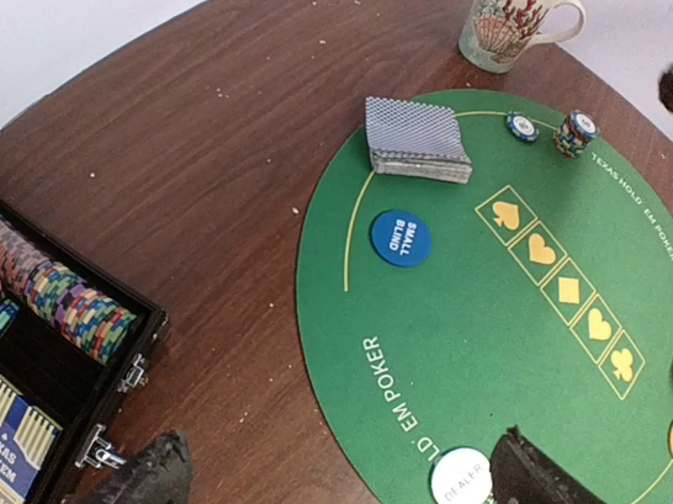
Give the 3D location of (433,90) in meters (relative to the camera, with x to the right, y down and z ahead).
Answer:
(0.104, -0.173, 0.416)

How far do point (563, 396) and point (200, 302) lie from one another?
0.958ft

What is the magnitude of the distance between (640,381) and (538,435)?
135 mm

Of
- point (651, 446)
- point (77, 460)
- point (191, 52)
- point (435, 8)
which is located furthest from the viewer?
point (435, 8)

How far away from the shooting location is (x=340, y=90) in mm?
391

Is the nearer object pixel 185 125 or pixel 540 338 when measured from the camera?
pixel 540 338

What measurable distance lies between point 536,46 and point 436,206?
376 mm

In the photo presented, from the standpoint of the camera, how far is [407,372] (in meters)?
0.280

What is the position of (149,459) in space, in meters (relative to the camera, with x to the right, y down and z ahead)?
(-0.040, 0.045, 0.076)

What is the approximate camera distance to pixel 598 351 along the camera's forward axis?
0.311 m

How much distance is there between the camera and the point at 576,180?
39.5cm

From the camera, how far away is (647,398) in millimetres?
298

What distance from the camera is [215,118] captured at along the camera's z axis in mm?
351

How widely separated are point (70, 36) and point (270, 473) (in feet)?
1.419

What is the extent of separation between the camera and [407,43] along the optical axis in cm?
44.8

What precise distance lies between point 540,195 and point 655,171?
24.9 cm

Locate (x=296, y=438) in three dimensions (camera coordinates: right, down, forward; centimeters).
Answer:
(-2.6, 12.1, 25.2)

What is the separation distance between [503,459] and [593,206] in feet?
1.284

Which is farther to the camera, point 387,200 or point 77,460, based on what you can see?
point 387,200

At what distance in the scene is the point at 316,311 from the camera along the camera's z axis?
11.41 inches

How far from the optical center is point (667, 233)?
39.4 cm

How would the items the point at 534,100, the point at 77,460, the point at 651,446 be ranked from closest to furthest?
the point at 77,460, the point at 651,446, the point at 534,100

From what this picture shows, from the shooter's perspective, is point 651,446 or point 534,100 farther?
point 534,100
